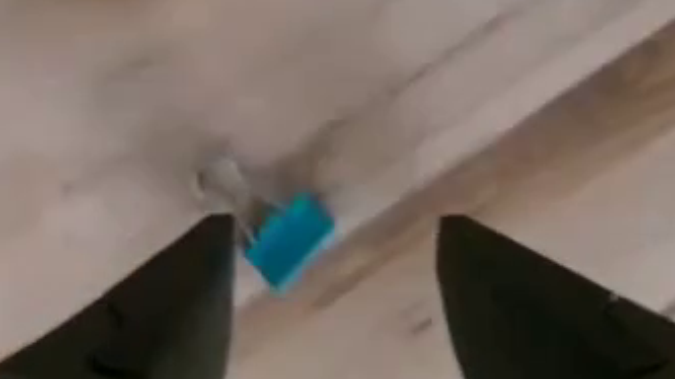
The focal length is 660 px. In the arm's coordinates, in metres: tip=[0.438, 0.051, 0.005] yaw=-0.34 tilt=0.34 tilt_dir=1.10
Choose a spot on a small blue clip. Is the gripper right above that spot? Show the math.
Small blue clip: pixel (286, 240)
Going straight down, the gripper lands at: (340, 235)
Gap right in the image ≈ -0.010 m
Gap up in the image ≈ 0.001 m
Image right, in the arm's axes = (cos(yaw), sin(yaw)) = (cos(-0.34), sin(-0.34)) = (0.943, -0.333)
Image up, in the arm's axes = (-sin(yaw), cos(yaw)) = (0.333, 0.943)
Move = gap right · image right + gap up · image up = -0.010 · (0.943, -0.333) + 0.001 · (0.333, 0.943) = (-0.009, 0.004) m
Target = tip + move = (0.438, 0.051) + (-0.009, 0.004) = (0.429, 0.055) m
Distance to move = √((-0.009)² + 0.004²) = 0.010 m
Lined up (within 0.02 m)? 0.010 < 0.02, so yes
